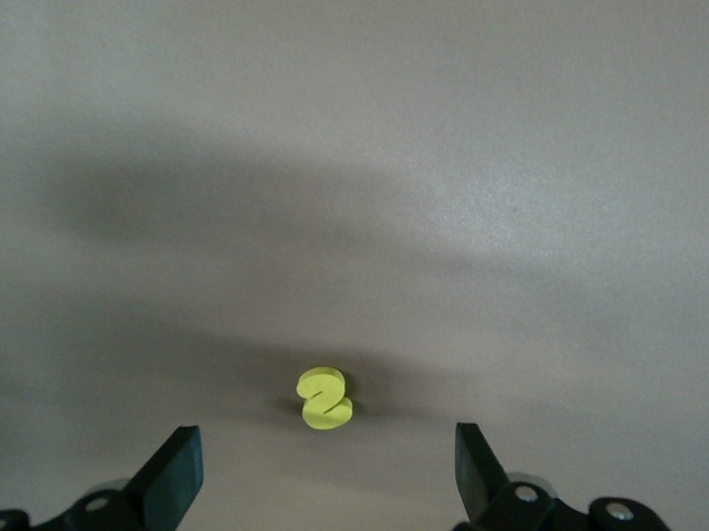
### Checking: how far is the surface at (x=64, y=405) from my camera right now (cm)?
The surface at (x=64, y=405) has a depth from the camera of 18.1 cm.

### Find the distance between the surface at (x=638, y=28) and the camera. (Unit: cm)
The depth at the surface at (x=638, y=28) is 16.1 cm.

### Kindly provide the distance between the surface at (x=638, y=28) and the surface at (x=102, y=127). (Unit: cm)
A string stretched from the surface at (x=638, y=28) to the surface at (x=102, y=127) would measure 20.6 cm.

### Can you estimate how far the surface at (x=226, y=305) is from the surface at (x=64, y=405) (cm)?
The direct distance between the surface at (x=64, y=405) and the surface at (x=226, y=305) works out to 8.3 cm.

